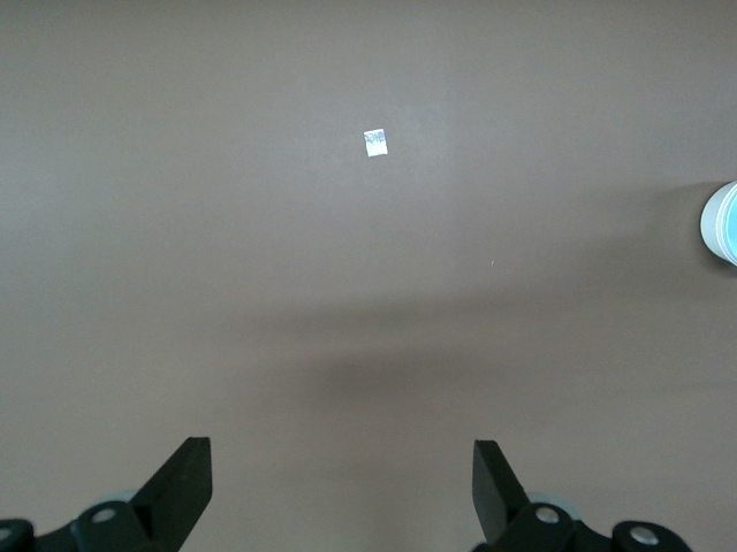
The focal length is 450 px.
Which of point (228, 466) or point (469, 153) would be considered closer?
point (469, 153)

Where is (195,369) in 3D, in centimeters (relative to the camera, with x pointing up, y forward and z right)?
(-11.9, 59.6, -23.7)

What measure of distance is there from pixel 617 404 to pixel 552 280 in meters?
0.19

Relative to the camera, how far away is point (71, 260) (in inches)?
22.75

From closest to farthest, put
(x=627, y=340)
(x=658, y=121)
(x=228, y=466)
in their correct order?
(x=658, y=121) < (x=627, y=340) < (x=228, y=466)

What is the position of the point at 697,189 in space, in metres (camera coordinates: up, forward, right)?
(0.112, 0.540, 0.397)

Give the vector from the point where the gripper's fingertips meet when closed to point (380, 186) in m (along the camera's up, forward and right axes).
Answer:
(0.178, 0.386, 0.021)

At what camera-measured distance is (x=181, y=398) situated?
0.60 metres

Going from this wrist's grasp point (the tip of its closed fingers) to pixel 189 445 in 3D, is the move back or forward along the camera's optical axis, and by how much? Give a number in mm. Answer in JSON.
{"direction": "back", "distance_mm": 22}

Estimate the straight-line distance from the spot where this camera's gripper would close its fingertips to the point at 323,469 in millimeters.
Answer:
494

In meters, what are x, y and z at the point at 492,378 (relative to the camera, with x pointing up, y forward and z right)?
(-0.129, 0.585, 0.158)

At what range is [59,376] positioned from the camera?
1.982ft

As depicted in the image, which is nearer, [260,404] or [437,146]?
[437,146]

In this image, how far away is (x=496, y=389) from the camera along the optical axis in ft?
1.93

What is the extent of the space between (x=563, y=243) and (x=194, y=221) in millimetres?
466

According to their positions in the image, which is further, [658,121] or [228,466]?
[228,466]

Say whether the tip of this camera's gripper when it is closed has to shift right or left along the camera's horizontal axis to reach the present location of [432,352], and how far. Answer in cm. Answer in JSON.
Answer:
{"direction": "right", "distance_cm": 8.9}

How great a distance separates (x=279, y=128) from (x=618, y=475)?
0.64m

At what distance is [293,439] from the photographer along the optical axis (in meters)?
0.61

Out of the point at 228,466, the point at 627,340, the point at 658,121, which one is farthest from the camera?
the point at 228,466

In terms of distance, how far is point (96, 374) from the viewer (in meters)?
0.60

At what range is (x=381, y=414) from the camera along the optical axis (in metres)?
0.60

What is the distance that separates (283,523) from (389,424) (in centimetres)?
21.4

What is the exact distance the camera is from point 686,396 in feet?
1.91

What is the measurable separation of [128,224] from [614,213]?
2.007 ft

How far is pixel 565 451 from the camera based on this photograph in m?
0.60

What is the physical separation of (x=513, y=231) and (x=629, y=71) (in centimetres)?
22.8
